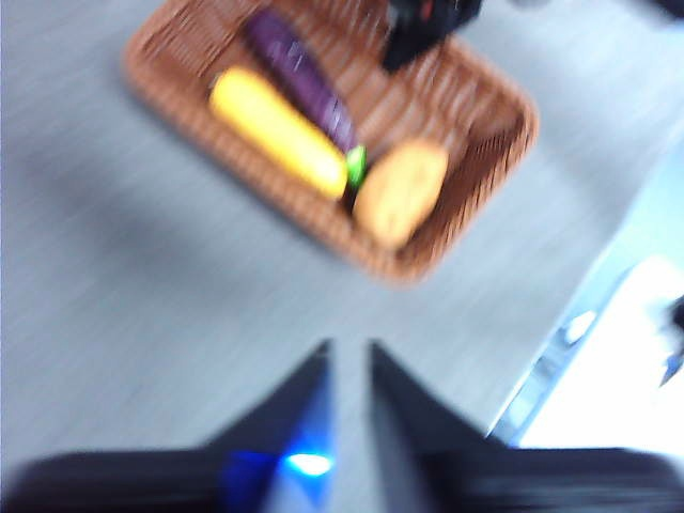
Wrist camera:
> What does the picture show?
A gripper is over a gray surface with a brown woven basket holding a dark purple item, a yellow item, and a tan item with a green tip nearby.
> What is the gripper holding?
Nothing
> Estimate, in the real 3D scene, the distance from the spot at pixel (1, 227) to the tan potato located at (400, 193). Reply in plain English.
About 35.5 centimetres, straight-line.
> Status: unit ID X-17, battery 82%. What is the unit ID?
The unit ID is X-17.
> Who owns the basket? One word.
Unknown
